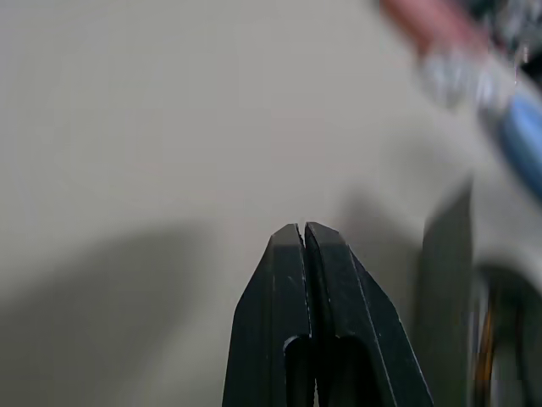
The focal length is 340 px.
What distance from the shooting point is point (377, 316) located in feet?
0.205

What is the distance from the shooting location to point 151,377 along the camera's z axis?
0.293 ft

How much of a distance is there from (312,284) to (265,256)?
0.012 metres

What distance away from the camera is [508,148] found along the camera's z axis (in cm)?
35.6

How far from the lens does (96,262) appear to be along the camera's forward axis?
9.8cm

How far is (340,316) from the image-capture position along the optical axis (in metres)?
0.061

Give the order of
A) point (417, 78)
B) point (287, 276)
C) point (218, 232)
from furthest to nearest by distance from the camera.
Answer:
point (417, 78) > point (218, 232) > point (287, 276)

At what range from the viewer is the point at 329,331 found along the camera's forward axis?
0.061m

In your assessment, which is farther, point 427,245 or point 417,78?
point 417,78

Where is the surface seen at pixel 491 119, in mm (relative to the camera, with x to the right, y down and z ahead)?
(265, -103, 393)

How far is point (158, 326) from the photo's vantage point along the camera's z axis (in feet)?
0.319

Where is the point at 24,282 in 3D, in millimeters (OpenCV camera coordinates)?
(-65, 20, 86)

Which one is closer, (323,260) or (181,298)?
(323,260)

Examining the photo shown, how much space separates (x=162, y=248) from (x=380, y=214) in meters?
0.119

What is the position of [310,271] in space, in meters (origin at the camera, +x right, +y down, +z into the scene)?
(0.009, 0.015, 0.076)

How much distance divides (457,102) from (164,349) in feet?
1.205

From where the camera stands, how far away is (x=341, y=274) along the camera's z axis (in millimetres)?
69

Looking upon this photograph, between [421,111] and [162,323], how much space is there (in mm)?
285

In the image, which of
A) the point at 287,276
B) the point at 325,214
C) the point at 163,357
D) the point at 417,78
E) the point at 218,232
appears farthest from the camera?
the point at 417,78

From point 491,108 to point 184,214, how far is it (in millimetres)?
444

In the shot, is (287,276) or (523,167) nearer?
(287,276)

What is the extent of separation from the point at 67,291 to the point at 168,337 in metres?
0.031

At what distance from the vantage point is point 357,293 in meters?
0.066
